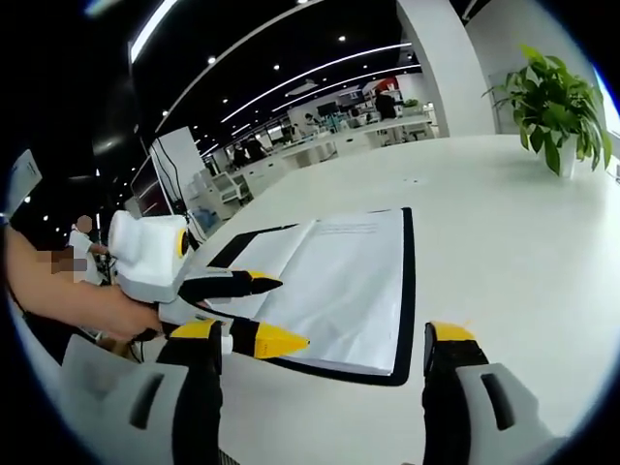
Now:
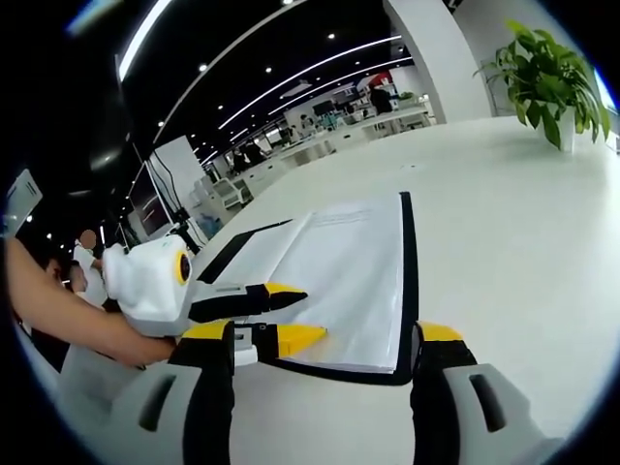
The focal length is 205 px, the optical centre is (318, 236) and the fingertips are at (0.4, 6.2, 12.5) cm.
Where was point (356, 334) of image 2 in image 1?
[358, 336]
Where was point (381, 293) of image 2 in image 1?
[382, 300]
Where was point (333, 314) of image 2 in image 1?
[336, 317]
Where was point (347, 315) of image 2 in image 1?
[350, 318]
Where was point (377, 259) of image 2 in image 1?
[379, 270]
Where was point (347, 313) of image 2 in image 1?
[350, 316]
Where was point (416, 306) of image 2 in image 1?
[413, 314]
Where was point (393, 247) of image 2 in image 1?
[394, 260]
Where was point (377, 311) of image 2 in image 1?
[378, 316]
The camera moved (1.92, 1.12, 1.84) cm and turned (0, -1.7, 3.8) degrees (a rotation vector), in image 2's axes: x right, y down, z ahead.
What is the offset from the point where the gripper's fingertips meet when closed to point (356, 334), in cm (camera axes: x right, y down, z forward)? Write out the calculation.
Match in image 1: (358, 336)
Lens distortion: too large to triangulate
Estimated depth ≈ 15.9 cm
Right of the camera ≈ 3.3 cm
Down from the camera ≈ 8.3 cm
Offset = (right, down, depth) − fingertips = (3.3, 8.3, 15.9) − (0.4, 6.2, 12.5) = (2.9, 2.1, 3.4) cm
If I closed now, would that point be between the fingertips? no
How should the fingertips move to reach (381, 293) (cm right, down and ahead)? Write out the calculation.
Match in image 1: (382, 300)
Lens distortion: too large to triangulate
Estimated depth ≈ 18.3 cm
Right of the camera ≈ 6.0 cm
Down from the camera ≈ 5.3 cm
Offset = (right, down, depth) − fingertips = (6.0, 5.3, 18.3) − (0.4, 6.2, 12.5) = (5.6, -0.9, 5.8) cm
If I closed now, would that point be between the fingertips? no
